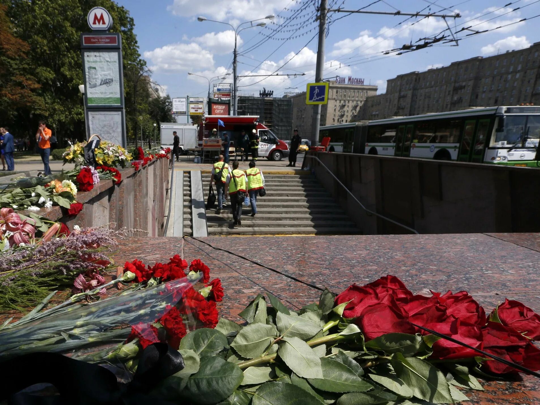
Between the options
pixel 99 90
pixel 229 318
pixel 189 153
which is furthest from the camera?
pixel 189 153

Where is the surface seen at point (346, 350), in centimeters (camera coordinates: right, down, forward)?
(25, 49, 124)

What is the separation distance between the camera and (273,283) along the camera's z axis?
7.55 ft

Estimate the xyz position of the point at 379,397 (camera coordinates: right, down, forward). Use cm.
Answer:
(31, 55, 106)

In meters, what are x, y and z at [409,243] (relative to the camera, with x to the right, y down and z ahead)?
(1.32, 0.38, 3.56)

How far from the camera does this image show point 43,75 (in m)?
27.9

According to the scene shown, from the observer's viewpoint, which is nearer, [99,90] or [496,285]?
[496,285]

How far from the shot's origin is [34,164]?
20323mm

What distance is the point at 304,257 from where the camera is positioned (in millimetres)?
2983

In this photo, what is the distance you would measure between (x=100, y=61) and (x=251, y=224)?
6271 millimetres

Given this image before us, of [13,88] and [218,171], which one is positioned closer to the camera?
[218,171]

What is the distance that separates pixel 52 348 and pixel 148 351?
9.5 inches

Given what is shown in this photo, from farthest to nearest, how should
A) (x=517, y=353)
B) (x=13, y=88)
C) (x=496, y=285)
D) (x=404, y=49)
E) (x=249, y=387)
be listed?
(x=13, y=88), (x=404, y=49), (x=496, y=285), (x=517, y=353), (x=249, y=387)

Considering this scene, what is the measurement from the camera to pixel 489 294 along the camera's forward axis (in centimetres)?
225

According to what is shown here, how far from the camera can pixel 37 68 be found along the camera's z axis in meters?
27.9

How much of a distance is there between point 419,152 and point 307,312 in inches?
734

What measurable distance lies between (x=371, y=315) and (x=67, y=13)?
3497 cm

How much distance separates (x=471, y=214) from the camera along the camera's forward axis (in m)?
7.69

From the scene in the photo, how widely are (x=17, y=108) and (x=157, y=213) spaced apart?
23.6 m

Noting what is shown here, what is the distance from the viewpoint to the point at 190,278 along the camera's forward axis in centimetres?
139

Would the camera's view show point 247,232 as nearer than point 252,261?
No

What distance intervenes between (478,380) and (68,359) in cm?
134

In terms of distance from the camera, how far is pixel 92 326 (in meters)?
1.00
